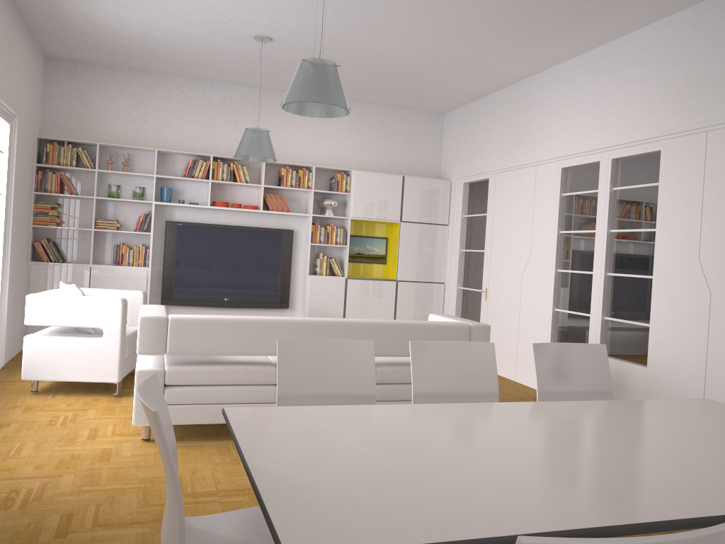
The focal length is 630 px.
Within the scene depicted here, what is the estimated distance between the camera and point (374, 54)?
6762 millimetres

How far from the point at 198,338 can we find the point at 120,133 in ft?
15.4

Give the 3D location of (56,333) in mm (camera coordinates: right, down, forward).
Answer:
(-2645, 642, 5421)

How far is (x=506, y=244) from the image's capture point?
7.51 metres

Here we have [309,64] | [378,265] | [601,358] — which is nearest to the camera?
[601,358]

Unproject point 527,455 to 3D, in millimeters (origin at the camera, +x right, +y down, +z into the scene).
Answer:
(538, 638, 2041)

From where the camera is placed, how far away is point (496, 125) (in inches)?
311

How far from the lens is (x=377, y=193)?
8.64 meters

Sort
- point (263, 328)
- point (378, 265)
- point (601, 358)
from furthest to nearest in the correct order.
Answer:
point (378, 265), point (263, 328), point (601, 358)

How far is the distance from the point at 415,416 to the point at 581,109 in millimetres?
4846

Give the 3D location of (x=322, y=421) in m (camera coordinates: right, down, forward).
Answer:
(-0.15, 0.59, 2.29)

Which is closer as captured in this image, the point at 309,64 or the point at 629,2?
the point at 309,64

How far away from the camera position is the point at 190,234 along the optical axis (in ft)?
26.5

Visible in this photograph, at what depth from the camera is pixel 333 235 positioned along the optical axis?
8.56 m

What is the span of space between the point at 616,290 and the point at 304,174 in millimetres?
4319

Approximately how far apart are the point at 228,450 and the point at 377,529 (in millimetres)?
2939

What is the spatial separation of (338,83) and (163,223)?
4.78m

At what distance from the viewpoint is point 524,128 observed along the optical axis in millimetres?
7291

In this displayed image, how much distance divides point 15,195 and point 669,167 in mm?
6202

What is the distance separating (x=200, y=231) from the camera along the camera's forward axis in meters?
8.12

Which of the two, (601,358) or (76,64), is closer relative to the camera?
(601,358)

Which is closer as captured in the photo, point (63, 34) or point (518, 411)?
point (518, 411)

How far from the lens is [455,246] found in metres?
8.75
